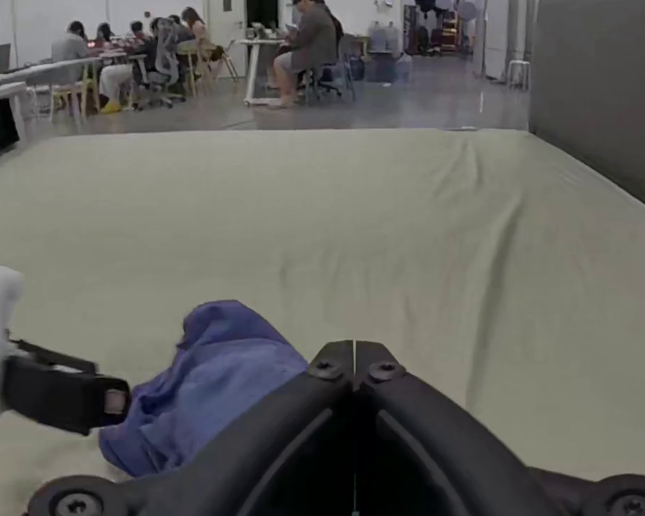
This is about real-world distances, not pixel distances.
Kindly provide the distance between point <109, 17> and point <120, 159>.
7.069 meters.
Please report the distance between the lens and point <435, 154>.
1.056 meters.
Compared with point <76, 301>, is point <581, 56> farther from the camera? Reply YES or NO.
YES.
How far into the scene is point <457, 64>, counting from the camera?
6.971 meters.
